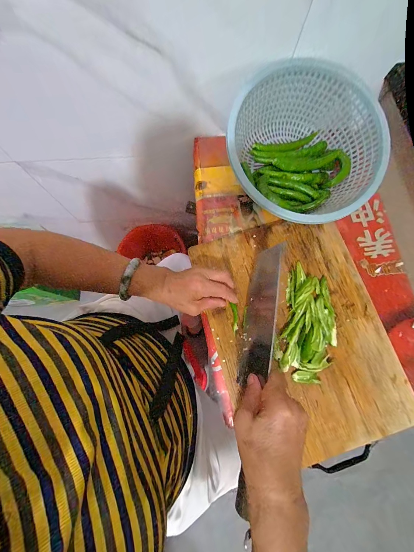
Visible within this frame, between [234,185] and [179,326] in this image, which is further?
[179,326]

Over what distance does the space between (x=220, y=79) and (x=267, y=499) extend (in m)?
0.59

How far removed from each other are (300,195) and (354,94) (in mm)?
177

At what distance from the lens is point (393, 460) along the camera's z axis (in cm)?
107.5

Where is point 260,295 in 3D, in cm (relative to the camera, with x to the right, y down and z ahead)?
(9.7, 3.5, 38.9)

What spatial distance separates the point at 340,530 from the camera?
89.4 cm

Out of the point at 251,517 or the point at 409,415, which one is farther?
the point at 409,415

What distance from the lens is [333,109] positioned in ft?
1.34

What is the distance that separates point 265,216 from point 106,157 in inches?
16.52

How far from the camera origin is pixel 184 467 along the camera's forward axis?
33.8cm

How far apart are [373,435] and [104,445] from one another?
1.307 ft

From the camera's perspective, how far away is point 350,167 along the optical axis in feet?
1.38

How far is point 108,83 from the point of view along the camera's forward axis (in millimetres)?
387

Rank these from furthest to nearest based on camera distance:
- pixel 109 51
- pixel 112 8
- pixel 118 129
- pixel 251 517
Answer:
1. pixel 118 129
2. pixel 109 51
3. pixel 112 8
4. pixel 251 517

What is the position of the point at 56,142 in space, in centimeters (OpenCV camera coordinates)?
(-34.2, -30.4, 49.3)

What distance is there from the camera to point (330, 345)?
1.209 feet

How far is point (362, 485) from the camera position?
1.00 meters

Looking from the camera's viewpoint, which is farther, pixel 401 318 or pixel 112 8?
pixel 401 318

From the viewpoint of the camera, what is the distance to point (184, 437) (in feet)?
1.13

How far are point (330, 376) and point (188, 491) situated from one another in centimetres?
31.7

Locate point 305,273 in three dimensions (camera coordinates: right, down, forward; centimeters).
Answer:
(18.3, -0.5, 40.1)

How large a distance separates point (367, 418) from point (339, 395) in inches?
2.06

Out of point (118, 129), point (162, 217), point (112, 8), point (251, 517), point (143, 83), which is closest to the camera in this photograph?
point (251, 517)
